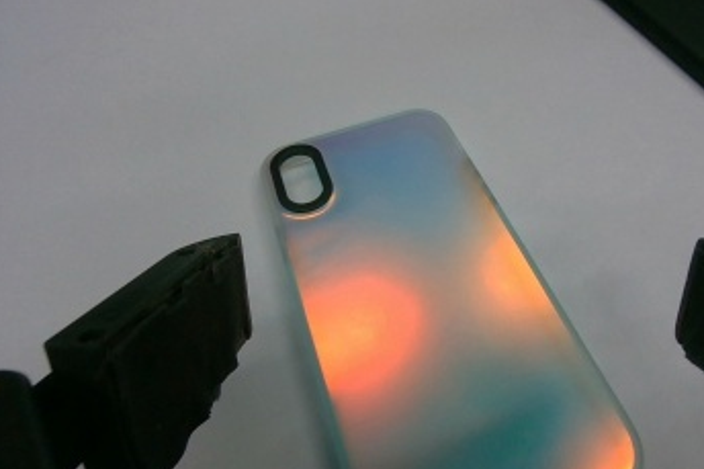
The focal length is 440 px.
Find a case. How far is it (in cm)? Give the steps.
Position in the image: (436, 308)
Edges: (308, 354), (547, 289)
Size in the image = sqrt((547 - 308)**2 + (354 - 289)**2) = 248 px
True size ~ 7.8 cm
Depth = focal length * true size / size in the image = 440 * 7.8 / 248 = 13.8 cm
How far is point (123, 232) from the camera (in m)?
0.15
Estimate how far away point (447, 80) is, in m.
0.20
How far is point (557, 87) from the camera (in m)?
0.20
